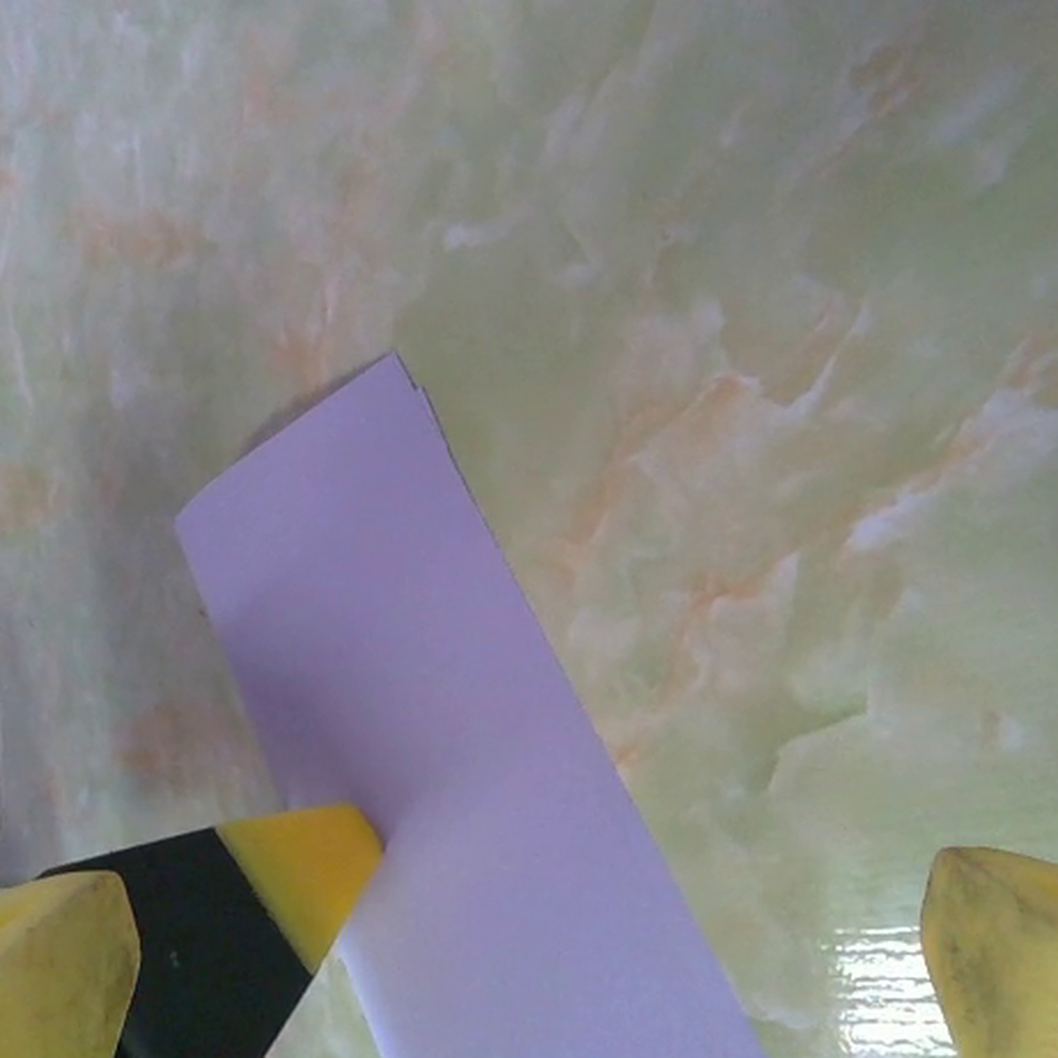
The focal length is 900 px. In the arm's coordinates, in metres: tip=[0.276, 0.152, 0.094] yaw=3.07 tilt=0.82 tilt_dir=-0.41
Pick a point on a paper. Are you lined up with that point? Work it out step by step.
Paper: pixel (526, 951)
Where the gripper would land if lowered vertically: (870, 699)
Gap right in the picture ≈ -0.079 m
Gap up in the picture ≈ -0.083 m
Picture right, in the arm's axes = (cos(yaw), sin(yaw)) = (cos(3.07), sin(3.07)) = (-0.997, 0.072)
Picture up, in the arm's axes = (-sin(yaw), cos(yaw)) = (-0.072, -0.997)
Move = gap right × picture right + gap up × picture up = -0.079 × (-0.997, 0.072) + (-0.083) × (-0.072, -0.997) = (0.085, 0.077) m
New position = tip + move = (0.276, 0.152) + (0.085, 0.077) = (0.361, 0.229) m
Distance to move = √(0.085² + 0.077²) = 0.115 m
Lined up (within 0.02 m)? 0.115 ≥ 0.02, so no
